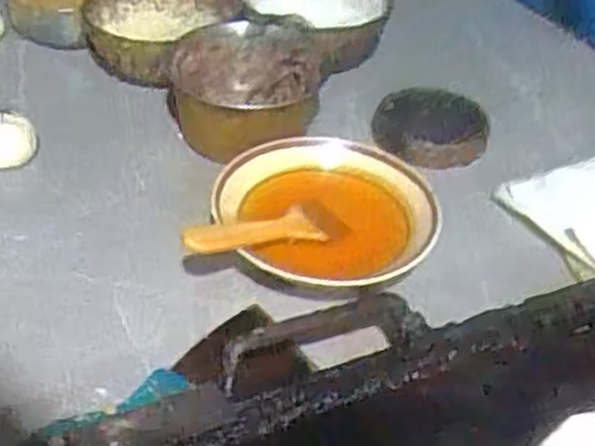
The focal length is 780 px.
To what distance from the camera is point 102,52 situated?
0.756 m

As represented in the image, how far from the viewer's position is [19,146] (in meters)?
0.658

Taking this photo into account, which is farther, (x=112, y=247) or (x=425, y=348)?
(x=112, y=247)

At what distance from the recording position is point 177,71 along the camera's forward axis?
2.467ft

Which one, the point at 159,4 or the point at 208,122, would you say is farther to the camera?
the point at 159,4

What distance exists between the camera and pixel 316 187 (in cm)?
62.2

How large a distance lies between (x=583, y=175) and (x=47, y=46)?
542mm

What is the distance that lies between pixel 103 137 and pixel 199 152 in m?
0.089

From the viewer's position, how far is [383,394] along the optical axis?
0.506m

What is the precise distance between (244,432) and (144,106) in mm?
404

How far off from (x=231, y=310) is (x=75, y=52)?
0.397 meters

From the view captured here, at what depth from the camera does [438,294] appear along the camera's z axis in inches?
28.26

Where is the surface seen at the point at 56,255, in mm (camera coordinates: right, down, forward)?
(-187, 24, 585)

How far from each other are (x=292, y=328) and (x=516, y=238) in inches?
11.40

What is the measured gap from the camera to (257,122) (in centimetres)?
69.1

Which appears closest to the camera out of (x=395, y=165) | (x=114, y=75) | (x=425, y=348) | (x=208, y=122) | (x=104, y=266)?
(x=425, y=348)

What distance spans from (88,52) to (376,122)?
0.976 ft

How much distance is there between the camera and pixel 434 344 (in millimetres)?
520

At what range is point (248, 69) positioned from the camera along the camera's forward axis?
2.497 feet

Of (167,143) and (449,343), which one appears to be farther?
(167,143)

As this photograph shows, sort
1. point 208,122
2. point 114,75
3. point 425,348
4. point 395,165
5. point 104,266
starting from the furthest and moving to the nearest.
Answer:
point 114,75
point 208,122
point 395,165
point 104,266
point 425,348

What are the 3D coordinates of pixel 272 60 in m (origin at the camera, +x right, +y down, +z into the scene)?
(-0.026, -0.150, 0.758)

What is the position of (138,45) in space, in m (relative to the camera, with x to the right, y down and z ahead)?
(-0.149, -0.165, 0.737)
